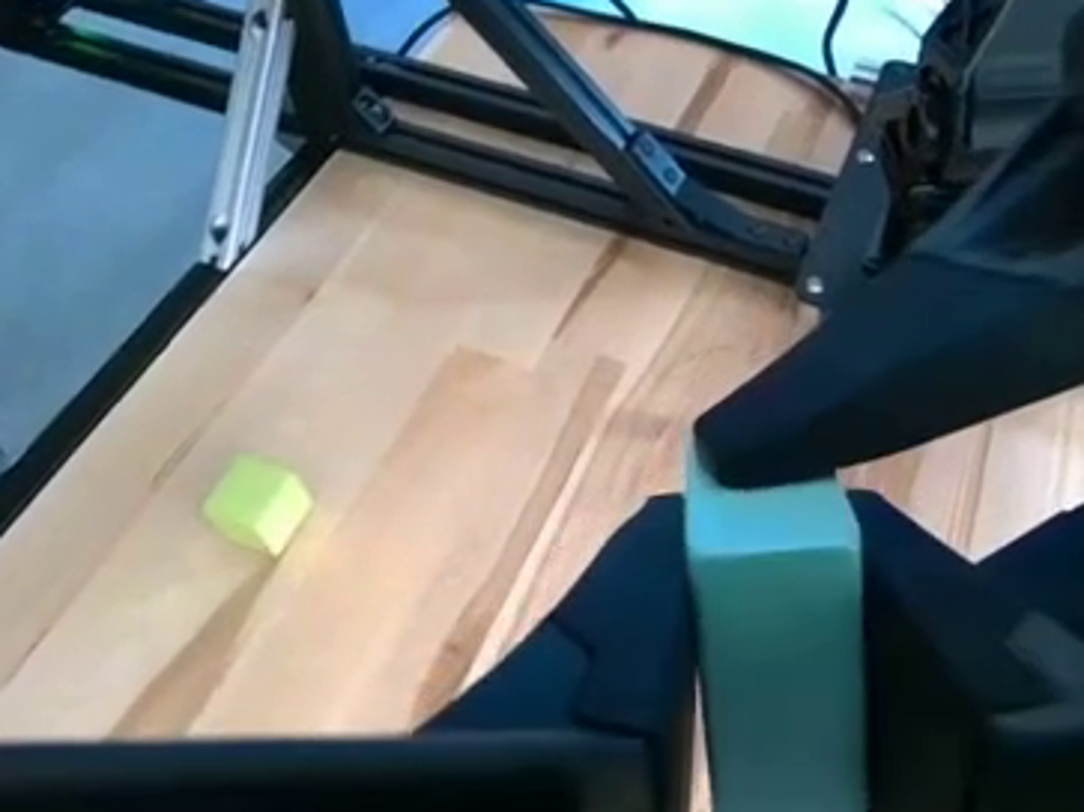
Query: Depth to the yellow-green block, please. Roughly is fine. Reply in plain English.
Result: The yellow-green block appears at a camera distance of 430 millimeters.
Query: I'm curious how wide the yellow-green block is. Roughly is fine. Reply in plain English.
Result: The yellow-green block is approximately 39 millimeters in width.
